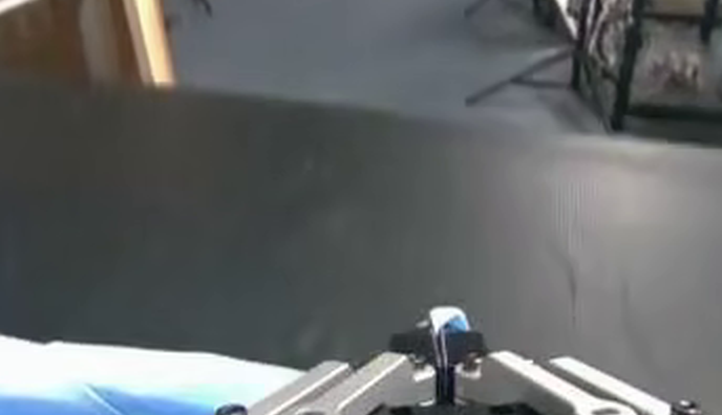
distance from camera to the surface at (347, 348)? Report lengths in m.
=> 0.336 m
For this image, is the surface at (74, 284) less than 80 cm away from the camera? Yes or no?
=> Yes
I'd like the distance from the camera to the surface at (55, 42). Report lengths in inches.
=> 49.4 in
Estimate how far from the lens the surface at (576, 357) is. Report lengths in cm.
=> 32.5 cm
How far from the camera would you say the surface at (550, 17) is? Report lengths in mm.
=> 3235 mm
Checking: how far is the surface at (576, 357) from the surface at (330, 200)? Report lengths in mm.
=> 187 mm
